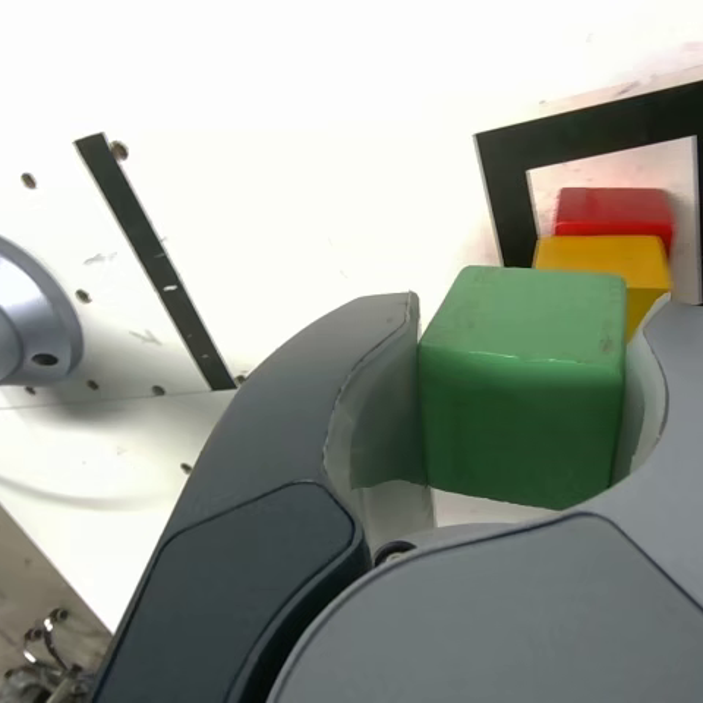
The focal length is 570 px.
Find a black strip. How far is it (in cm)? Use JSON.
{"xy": [151, 255], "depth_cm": 29.9}
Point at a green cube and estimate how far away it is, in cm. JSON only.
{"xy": [527, 384], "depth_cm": 10.5}
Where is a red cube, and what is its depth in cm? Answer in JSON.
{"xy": [615, 208], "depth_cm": 20.7}
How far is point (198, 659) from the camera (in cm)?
5.7
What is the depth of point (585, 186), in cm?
22.6
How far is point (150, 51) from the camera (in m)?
0.24
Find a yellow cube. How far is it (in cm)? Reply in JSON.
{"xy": [607, 261], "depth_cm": 18.3}
